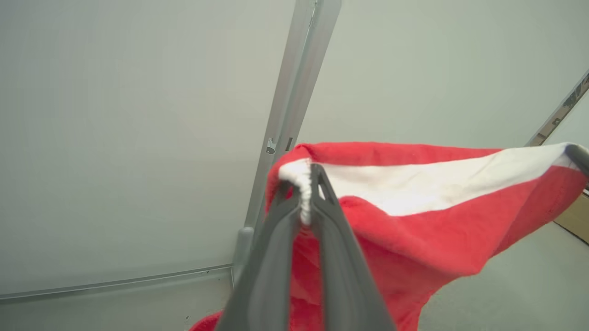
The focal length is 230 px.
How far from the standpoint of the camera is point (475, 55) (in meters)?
0.489

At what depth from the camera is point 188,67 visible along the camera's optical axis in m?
0.315

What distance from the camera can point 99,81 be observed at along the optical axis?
0.944ft

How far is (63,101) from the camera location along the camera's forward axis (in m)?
0.286

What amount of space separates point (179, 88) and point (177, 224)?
12.08 inches

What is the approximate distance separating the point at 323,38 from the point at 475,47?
1.219 ft

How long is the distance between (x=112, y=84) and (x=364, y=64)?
40.1cm

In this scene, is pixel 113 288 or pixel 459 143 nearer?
pixel 113 288

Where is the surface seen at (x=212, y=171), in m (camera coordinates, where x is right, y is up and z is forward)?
(-0.160, -0.027, 0.435)

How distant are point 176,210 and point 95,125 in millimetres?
218

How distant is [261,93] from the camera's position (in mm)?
375

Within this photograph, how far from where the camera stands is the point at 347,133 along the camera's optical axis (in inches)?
19.80

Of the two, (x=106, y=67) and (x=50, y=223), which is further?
(x=50, y=223)

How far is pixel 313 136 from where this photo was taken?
18.81 inches

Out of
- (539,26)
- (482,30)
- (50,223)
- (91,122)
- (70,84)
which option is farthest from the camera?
(539,26)

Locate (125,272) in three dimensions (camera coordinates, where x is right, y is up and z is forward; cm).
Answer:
(-40.8, -27.8, 51.7)

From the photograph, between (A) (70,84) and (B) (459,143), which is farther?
(B) (459,143)

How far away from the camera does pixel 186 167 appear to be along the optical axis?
410 millimetres

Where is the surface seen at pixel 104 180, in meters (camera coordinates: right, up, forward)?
(-0.327, -0.040, 0.371)

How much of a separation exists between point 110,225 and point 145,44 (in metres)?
0.361

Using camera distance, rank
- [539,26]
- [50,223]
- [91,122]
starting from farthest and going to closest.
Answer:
[539,26]
[50,223]
[91,122]

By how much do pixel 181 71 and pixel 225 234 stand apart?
40.0cm

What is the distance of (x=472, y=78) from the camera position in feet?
1.749
